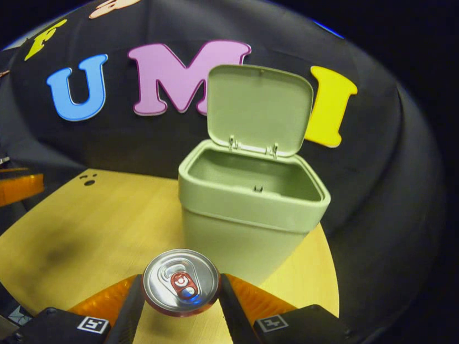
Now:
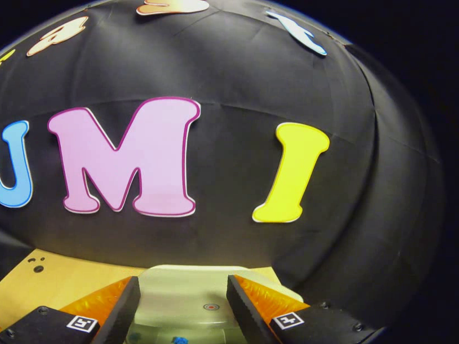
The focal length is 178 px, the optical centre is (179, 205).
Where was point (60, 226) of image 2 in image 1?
[121, 136]
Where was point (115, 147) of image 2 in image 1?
[186, 67]
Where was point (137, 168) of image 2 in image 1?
[202, 80]
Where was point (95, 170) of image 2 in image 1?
[167, 81]
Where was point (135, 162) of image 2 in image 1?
[201, 76]
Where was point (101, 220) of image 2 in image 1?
[163, 125]
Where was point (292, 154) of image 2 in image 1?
[326, 89]
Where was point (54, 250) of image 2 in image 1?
[107, 167]
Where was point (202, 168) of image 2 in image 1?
hidden
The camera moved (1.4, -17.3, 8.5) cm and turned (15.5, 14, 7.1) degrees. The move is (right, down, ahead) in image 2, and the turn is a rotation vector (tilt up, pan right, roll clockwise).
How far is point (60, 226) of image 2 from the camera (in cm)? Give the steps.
Same point in image 1: (121, 136)
Lens distortion: too large to triangulate
Depth ≈ 47.6 cm
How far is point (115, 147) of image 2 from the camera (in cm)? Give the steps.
Same point in image 1: (186, 67)
Lens distortion: too large to triangulate
Depth ≈ 33.6 cm
